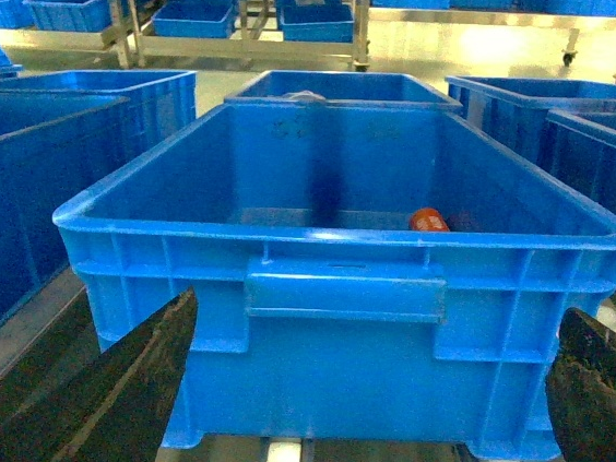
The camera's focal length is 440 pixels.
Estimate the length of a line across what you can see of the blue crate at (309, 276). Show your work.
Actual size ≈ 29.3 cm
Edges: (74, 268), (615, 287)
Size in pixels = √((615 - 74)² + (287 - 268)²) = 541 px
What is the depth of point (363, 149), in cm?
62.7
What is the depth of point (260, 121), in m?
0.614
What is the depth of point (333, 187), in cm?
64.7
